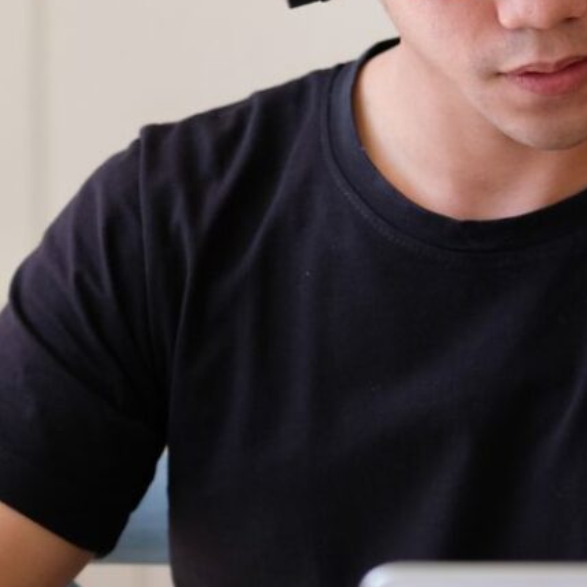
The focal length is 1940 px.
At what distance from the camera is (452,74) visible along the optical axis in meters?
1.26

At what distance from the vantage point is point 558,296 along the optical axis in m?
1.36

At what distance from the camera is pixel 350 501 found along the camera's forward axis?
4.50ft

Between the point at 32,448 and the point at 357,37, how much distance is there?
4.12ft

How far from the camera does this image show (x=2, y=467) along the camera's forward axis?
1.36 m

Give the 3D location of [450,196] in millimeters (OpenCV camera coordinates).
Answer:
(112, -69, 1393)

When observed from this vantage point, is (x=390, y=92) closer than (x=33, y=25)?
Yes

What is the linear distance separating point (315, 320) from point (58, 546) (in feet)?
0.81

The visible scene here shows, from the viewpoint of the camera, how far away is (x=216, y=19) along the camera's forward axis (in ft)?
8.47

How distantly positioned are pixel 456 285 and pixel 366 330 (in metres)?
0.07

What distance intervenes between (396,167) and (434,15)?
0.66 ft

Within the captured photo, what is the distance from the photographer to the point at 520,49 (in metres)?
1.22

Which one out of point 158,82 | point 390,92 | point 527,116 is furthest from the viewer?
point 158,82

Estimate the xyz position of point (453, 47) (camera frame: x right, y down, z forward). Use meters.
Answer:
(0.10, -0.16, 1.25)

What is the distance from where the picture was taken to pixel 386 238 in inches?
54.8

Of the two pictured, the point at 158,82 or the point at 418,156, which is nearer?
the point at 418,156

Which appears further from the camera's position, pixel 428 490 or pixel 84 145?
pixel 84 145

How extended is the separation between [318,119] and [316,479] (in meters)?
0.28

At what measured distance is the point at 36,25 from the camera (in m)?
2.64

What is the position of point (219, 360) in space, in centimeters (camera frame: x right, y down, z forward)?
(-5, 5, 141)

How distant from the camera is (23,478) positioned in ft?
4.48

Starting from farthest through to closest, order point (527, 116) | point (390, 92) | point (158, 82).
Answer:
point (158, 82), point (390, 92), point (527, 116)

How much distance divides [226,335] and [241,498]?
0.12 meters
